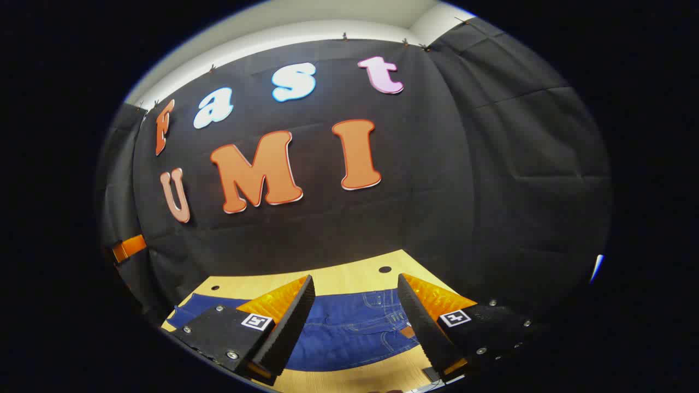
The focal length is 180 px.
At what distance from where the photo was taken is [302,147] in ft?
2.100

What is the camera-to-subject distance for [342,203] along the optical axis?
0.710 meters

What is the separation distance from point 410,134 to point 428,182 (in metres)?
0.259

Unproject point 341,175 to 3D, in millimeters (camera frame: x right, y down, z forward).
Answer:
(-35, -114, 688)

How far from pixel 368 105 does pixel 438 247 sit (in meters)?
0.840

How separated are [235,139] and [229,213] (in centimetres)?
36.6

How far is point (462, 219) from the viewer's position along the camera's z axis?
0.692 meters

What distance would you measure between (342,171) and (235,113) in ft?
1.950

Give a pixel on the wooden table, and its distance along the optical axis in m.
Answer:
(349, 279), 0.631 m

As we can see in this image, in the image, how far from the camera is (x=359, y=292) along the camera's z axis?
533 mm

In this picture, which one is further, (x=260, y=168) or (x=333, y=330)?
(x=260, y=168)

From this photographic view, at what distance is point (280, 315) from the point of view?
78 mm

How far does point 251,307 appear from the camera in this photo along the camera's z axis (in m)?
0.079

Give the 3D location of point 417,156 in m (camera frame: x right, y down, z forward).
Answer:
(0.302, -0.227, 0.726)

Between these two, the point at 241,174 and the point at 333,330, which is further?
the point at 241,174

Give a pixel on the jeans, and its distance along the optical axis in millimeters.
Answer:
(349,327), 356 millimeters

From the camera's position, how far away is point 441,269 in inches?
31.12

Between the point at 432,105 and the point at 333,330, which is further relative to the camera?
the point at 432,105

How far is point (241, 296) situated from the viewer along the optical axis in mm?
542
